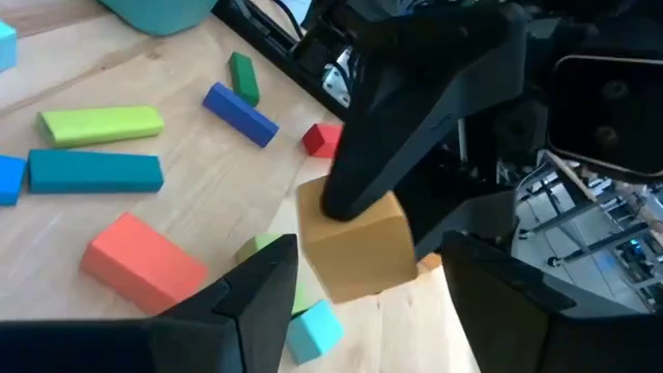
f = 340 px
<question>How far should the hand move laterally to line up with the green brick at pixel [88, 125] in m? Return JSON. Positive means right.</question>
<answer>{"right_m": -0.178}</answer>
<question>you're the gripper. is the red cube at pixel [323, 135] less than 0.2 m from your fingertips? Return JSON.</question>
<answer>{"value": false}</answer>
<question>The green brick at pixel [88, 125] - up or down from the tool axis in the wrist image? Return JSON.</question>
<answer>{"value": "up"}</answer>
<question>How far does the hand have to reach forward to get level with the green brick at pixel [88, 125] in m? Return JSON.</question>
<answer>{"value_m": 0.132}</answer>
